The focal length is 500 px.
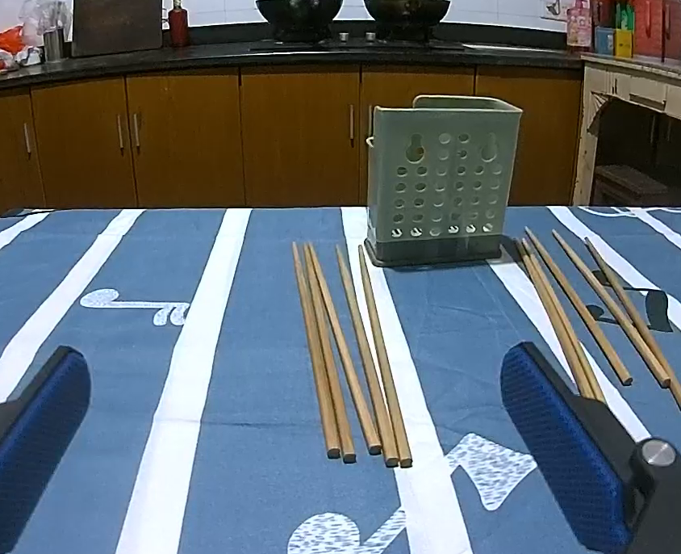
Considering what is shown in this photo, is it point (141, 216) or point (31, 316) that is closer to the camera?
point (31, 316)

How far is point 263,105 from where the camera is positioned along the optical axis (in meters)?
1.486

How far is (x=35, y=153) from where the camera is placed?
1487 millimetres

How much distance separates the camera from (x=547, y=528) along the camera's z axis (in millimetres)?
206

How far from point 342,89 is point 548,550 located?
1.476m

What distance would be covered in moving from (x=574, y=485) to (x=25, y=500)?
0.104 meters

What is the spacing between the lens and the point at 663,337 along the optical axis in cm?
33.9

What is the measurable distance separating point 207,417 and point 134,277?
19.9 cm

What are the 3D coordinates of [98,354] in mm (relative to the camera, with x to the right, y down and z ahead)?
(-169, 59, 319)

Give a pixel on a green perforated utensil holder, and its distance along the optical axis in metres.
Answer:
(442, 180), 0.421 metres

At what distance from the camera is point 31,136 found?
1.457m

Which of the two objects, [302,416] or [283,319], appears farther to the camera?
[283,319]

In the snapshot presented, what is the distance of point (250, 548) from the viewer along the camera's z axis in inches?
7.89

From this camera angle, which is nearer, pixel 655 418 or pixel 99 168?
pixel 655 418

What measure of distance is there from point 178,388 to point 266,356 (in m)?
0.065

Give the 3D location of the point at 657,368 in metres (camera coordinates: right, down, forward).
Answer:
(0.226, 0.072, 0.298)

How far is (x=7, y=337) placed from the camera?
318 mm

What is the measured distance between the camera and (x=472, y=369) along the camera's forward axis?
32.2 centimetres

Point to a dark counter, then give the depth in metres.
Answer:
[138, 61], 1.412 metres

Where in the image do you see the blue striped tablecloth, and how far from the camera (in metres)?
[59,334], 0.334 metres
